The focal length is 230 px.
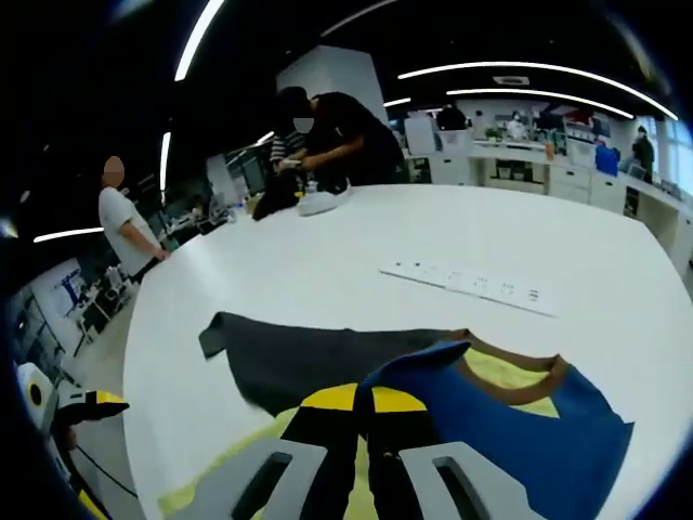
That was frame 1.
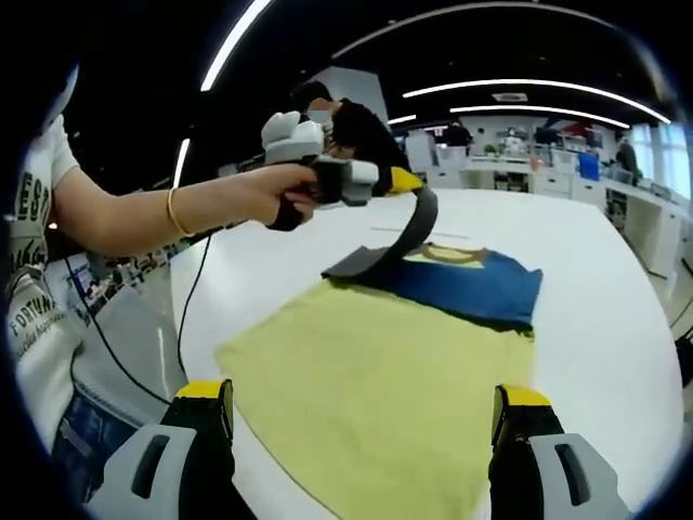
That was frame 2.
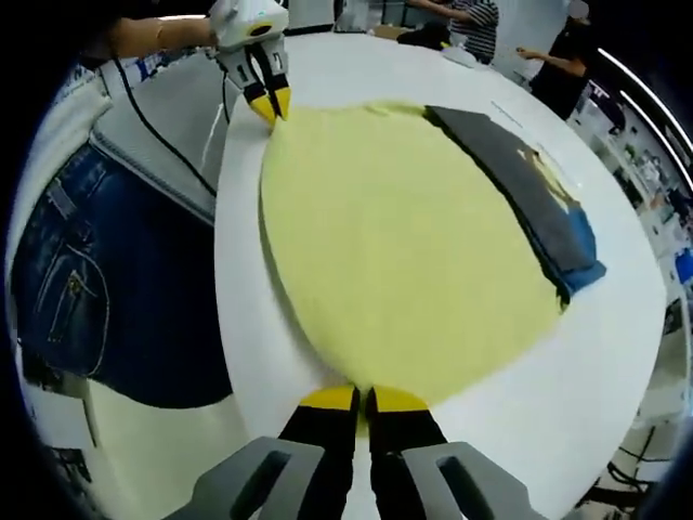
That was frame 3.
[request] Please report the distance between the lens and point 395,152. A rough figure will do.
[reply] 23 cm
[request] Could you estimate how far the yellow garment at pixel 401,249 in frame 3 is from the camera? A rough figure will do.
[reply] 17 cm
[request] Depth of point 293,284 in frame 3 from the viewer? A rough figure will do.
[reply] 16 cm
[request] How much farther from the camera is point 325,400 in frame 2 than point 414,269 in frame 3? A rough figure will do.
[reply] 4 cm
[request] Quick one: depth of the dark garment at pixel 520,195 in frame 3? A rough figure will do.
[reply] 21 cm
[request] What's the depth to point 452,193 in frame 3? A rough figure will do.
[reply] 21 cm
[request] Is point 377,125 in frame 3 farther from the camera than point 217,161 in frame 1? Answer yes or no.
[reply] no
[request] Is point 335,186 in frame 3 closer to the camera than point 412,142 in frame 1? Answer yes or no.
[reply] yes
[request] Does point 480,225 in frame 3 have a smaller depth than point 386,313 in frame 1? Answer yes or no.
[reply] yes
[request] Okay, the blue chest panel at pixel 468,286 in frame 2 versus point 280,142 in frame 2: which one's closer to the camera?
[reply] point 280,142 in frame 2
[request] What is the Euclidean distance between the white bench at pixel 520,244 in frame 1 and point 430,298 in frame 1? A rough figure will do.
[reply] 24 cm
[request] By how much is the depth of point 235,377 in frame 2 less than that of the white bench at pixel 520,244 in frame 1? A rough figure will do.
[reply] 12 cm
